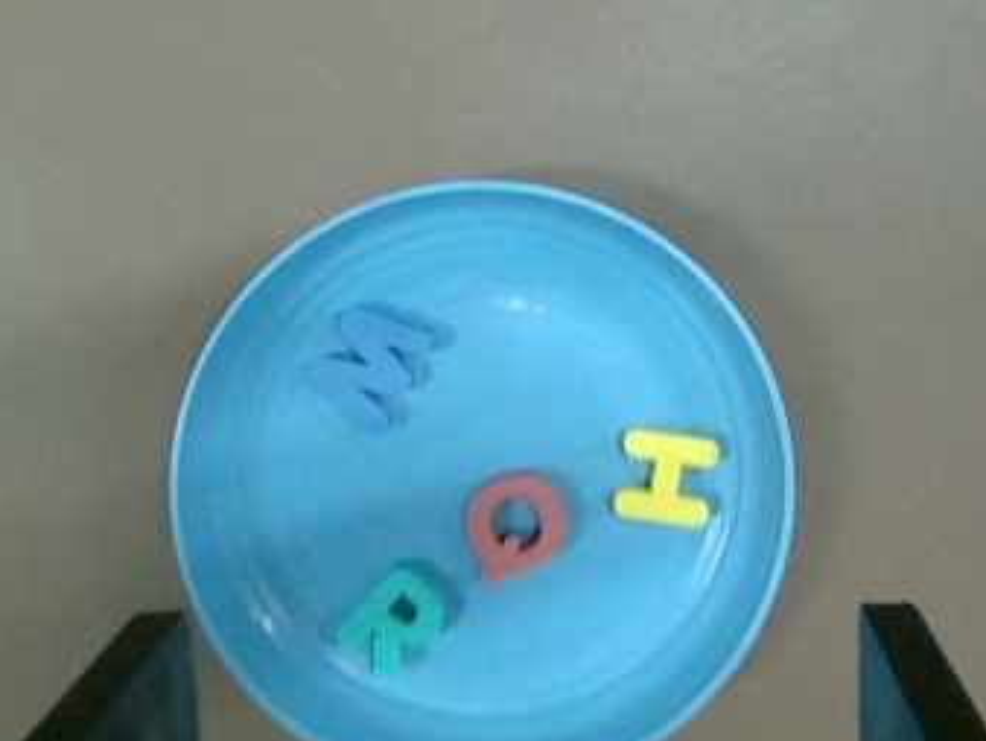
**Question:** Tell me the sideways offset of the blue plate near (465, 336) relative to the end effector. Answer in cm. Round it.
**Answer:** left 3 cm

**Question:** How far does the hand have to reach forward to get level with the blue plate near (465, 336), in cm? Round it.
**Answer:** 21 cm

